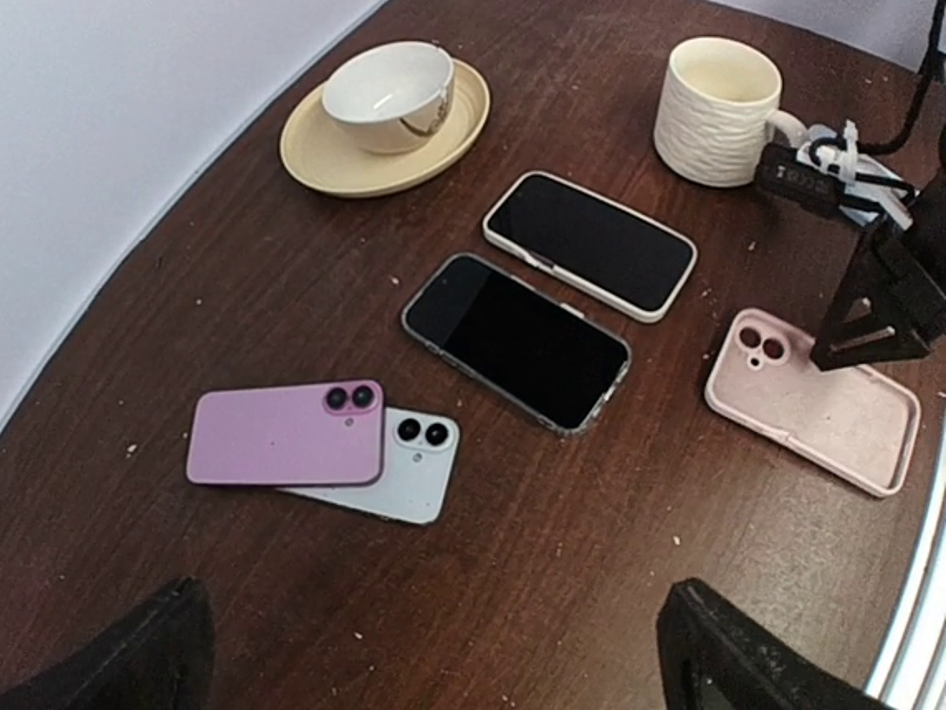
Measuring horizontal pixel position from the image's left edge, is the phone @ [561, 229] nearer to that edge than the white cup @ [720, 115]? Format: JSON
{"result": "yes"}
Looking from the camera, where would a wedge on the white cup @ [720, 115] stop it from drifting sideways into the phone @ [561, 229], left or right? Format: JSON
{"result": "left"}
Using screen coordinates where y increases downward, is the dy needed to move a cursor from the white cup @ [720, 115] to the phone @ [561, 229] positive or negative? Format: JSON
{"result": "positive"}
